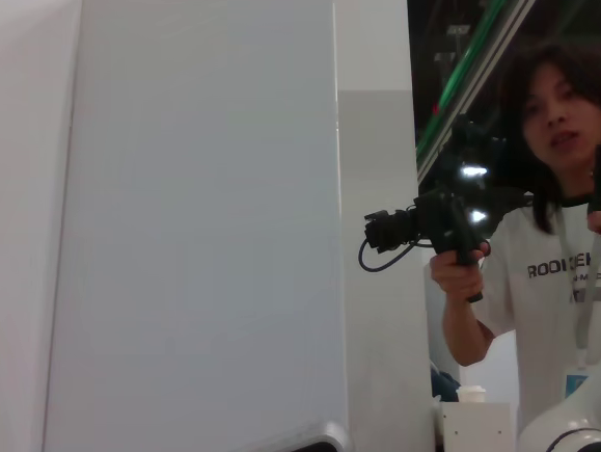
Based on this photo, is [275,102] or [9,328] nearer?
[9,328]

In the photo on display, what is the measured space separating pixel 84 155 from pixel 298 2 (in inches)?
14.96

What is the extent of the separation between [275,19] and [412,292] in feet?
3.664

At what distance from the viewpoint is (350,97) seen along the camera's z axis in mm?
2021

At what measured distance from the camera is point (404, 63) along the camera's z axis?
2049mm

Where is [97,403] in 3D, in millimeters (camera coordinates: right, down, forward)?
(-250, 218, 775)

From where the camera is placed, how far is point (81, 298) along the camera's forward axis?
81.0 centimetres

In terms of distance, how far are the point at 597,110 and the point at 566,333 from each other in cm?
37.8

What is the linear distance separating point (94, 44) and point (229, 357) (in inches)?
19.46

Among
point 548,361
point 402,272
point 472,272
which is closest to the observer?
point 472,272

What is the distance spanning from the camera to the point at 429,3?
4.644m

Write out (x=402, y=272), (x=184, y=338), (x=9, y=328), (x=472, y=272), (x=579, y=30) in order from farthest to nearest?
(x=579, y=30), (x=402, y=272), (x=472, y=272), (x=184, y=338), (x=9, y=328)

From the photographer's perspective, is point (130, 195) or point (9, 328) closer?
point (9, 328)

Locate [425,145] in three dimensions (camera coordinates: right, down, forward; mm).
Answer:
(1042, -670, 5335)

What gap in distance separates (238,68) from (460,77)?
396.1cm

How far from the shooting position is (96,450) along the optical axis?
761mm

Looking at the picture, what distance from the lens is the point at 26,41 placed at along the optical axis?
0.757m

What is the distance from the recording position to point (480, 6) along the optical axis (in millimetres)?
4516

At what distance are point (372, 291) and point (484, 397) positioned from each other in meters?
0.425

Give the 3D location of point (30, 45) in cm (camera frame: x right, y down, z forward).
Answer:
(-32.8, -22.0, 77.0)

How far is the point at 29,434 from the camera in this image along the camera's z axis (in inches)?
28.75

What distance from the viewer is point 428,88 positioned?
5440mm

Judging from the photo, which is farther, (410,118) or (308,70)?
(410,118)
